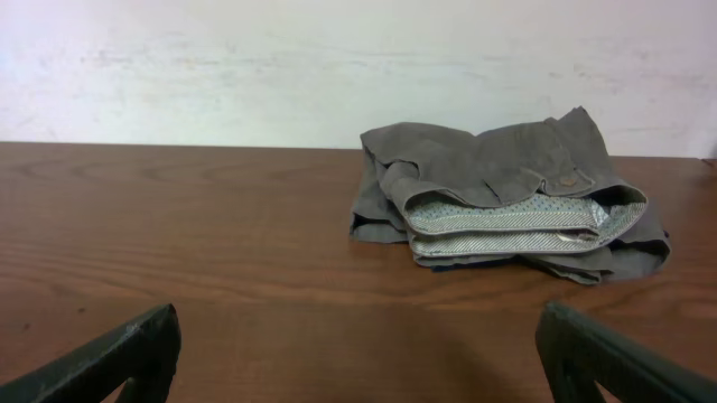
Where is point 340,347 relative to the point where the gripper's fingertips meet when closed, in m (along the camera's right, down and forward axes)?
(-0.012, 0.081, 0.190)

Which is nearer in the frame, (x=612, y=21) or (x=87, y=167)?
(x=612, y=21)

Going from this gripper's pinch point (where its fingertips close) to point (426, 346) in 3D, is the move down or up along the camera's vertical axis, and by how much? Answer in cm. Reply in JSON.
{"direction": "down", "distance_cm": 8.1}

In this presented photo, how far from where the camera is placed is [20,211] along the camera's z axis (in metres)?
0.448

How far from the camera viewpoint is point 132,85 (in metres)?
0.582

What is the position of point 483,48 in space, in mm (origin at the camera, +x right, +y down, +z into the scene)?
(190, -223, 534)

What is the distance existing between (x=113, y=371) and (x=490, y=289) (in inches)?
12.80

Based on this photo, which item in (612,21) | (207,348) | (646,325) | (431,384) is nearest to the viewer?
(431,384)

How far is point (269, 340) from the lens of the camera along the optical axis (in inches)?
11.43

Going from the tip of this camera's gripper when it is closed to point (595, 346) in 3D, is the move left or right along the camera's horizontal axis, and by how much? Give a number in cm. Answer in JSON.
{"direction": "right", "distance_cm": 4.9}

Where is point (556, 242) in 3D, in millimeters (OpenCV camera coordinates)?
(187, 40, 336)

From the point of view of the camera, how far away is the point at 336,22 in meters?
0.523

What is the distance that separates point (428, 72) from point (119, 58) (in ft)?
1.577

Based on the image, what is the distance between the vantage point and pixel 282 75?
22.22 inches

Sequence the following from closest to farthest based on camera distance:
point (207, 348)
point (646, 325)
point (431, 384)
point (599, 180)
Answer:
point (431, 384), point (207, 348), point (646, 325), point (599, 180)

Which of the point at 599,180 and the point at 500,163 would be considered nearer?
the point at 599,180

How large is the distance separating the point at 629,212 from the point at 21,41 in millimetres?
843

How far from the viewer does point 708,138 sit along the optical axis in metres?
0.591

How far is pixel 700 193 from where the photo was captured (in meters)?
0.508

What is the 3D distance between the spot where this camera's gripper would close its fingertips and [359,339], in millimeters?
212

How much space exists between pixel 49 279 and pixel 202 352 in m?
0.192

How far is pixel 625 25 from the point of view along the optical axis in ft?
1.687

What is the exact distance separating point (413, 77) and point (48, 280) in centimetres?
51.3

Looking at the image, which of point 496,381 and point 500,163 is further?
point 500,163

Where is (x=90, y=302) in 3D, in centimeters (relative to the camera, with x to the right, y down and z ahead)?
(-23.6, 9.2, 32.1)

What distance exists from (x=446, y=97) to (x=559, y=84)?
6.81 inches

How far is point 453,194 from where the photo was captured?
0.335 m
